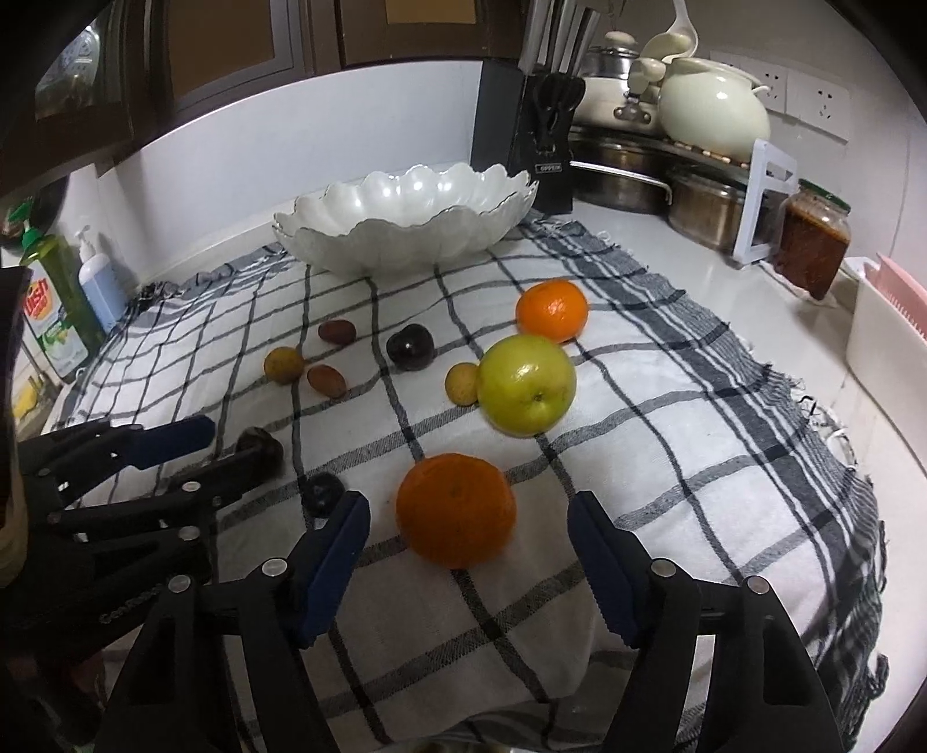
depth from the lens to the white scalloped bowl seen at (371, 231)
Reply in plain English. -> From where the picture was taken, the white scalloped bowl seen at (371, 231) is about 23.8 cm away.
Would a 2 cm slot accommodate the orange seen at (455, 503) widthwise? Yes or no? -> no
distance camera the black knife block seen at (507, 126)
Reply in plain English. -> The camera sees the black knife block seen at (507, 126) at a depth of 34.4 cm.
